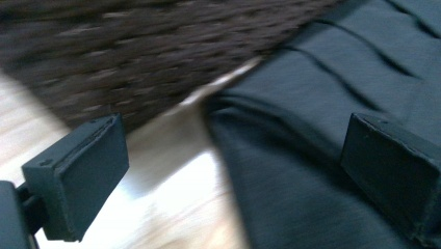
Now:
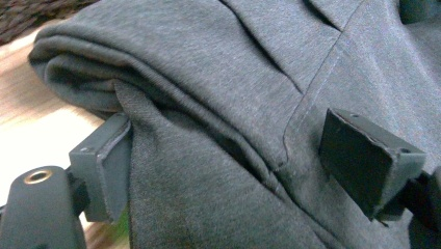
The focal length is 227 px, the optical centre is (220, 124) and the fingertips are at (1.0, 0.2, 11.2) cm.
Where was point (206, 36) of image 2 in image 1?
[317, 92]
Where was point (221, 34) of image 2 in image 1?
[326, 89]
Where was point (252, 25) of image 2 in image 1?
[348, 80]
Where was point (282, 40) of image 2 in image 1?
[373, 88]
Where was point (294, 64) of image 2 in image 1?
[387, 105]
